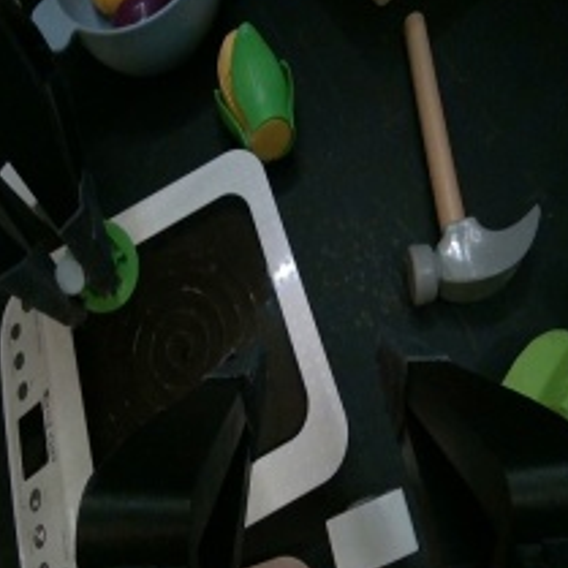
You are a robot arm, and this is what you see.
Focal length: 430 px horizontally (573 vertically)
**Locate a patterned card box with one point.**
I don't see a patterned card box.

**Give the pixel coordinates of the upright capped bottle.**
I can't see the upright capped bottle here.

**Where in the image can you see the toy hammer?**
column 460, row 232

